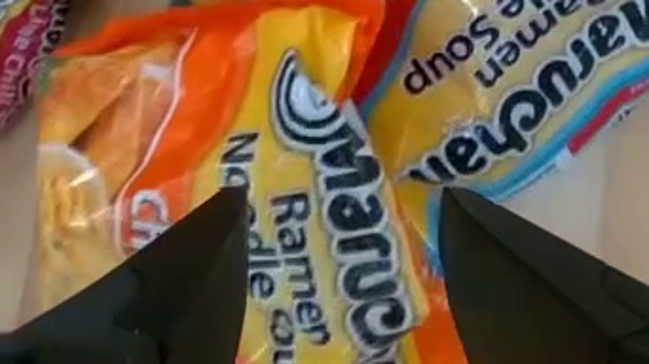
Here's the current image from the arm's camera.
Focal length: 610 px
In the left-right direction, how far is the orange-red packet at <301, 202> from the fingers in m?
Left: 0.007 m.
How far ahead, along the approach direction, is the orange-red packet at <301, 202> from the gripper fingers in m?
0.024 m.
